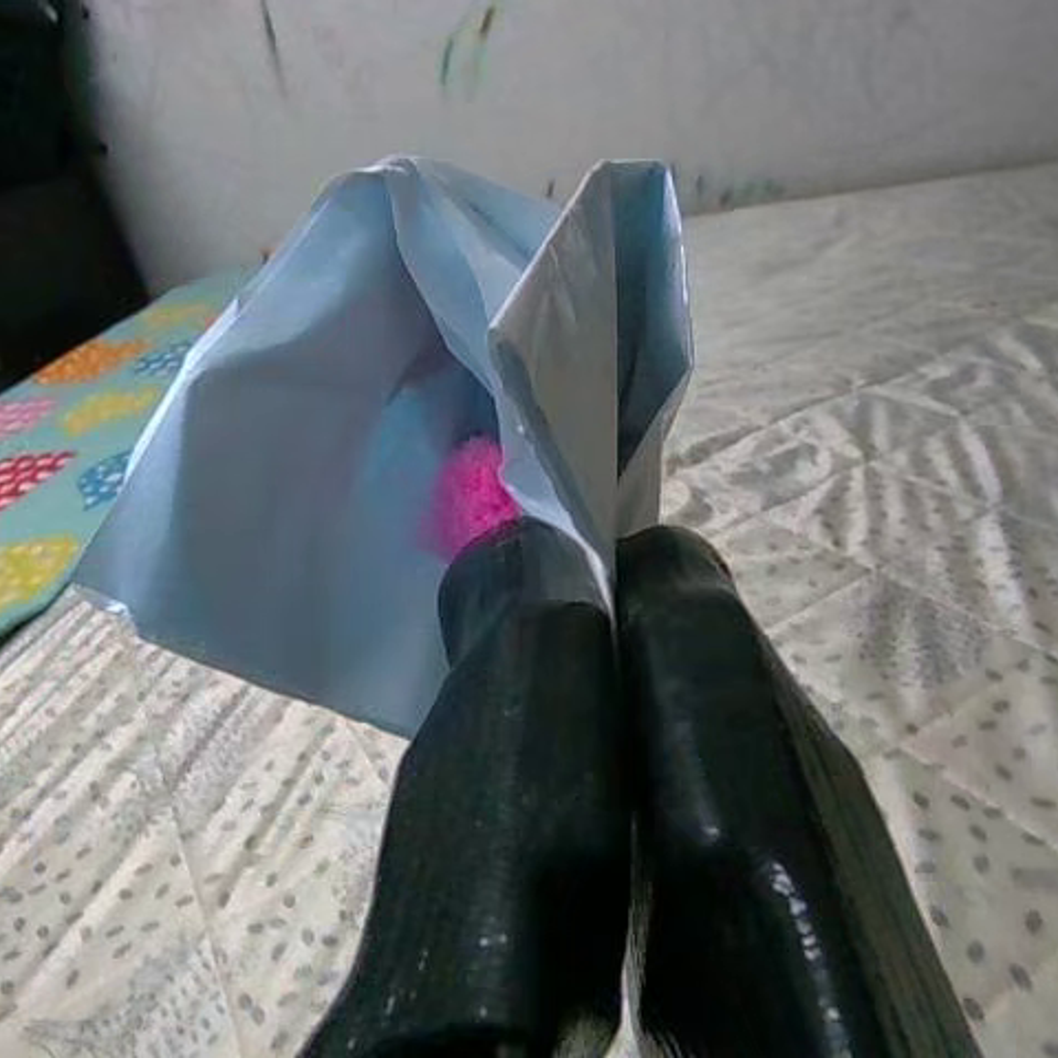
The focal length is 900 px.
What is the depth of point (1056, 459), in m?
0.57
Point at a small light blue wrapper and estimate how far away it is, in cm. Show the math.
Position in the image: (366, 483)
Edges: (290, 696), (537, 201)
Apparent size = sqrt((537 - 290)**2 + (696 - 201)**2) = 553 px
Physical size ~ 7.0 cm
Distance = focal length * physical size / apparent size = 900 * 7.0 / 553 = 11.4 cm
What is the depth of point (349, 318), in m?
0.12
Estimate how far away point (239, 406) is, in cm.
10.7
